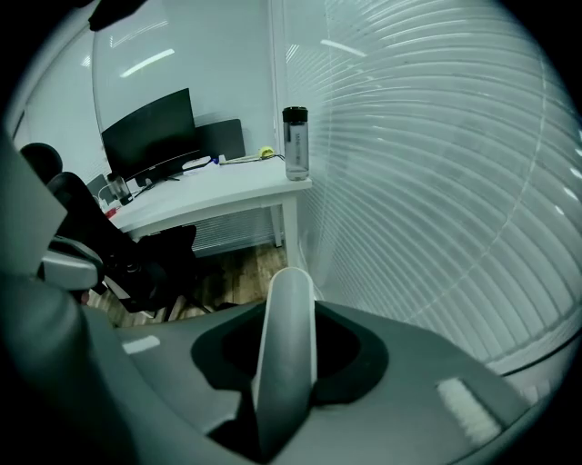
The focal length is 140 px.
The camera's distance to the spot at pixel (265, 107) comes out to 66.2cm.
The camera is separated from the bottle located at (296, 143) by 34.2cm.
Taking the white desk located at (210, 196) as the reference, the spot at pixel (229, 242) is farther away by 83.0cm.
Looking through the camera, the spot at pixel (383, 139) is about 20.4cm away.
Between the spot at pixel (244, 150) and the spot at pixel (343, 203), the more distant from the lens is the spot at pixel (244, 150).
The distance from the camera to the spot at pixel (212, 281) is 100.7cm.
